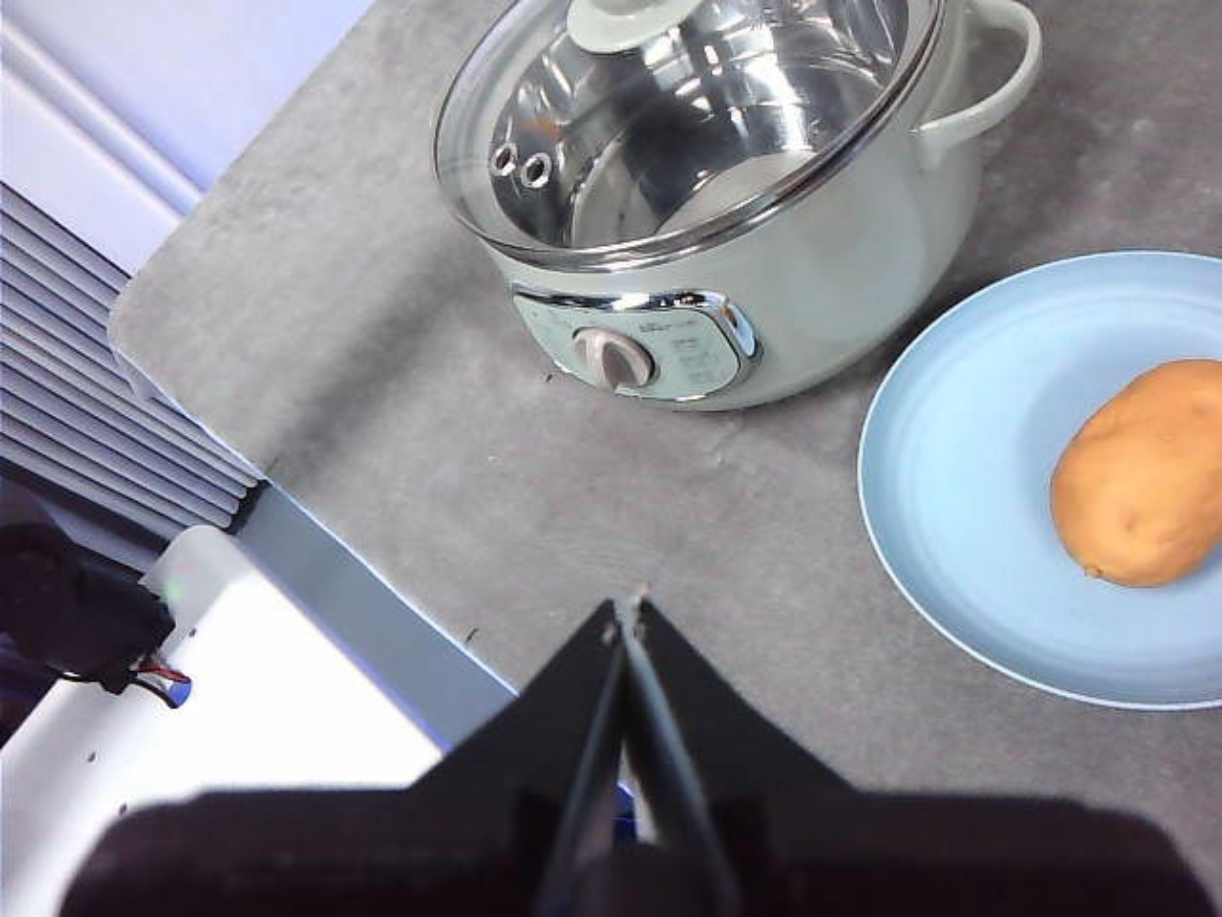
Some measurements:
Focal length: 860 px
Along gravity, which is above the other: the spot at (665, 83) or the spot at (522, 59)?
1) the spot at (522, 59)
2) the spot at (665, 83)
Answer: 1) the spot at (522, 59)
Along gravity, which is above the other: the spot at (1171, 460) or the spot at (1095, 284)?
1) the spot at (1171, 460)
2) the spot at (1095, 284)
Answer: 1) the spot at (1171, 460)
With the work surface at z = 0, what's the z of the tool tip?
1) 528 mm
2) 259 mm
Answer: 2) 259 mm
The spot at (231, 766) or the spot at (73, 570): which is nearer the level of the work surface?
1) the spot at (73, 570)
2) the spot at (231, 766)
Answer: 2) the spot at (231, 766)
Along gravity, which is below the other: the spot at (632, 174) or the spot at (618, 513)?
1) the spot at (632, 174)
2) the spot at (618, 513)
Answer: 2) the spot at (618, 513)
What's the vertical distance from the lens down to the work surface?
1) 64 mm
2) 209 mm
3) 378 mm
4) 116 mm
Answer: 3) 378 mm
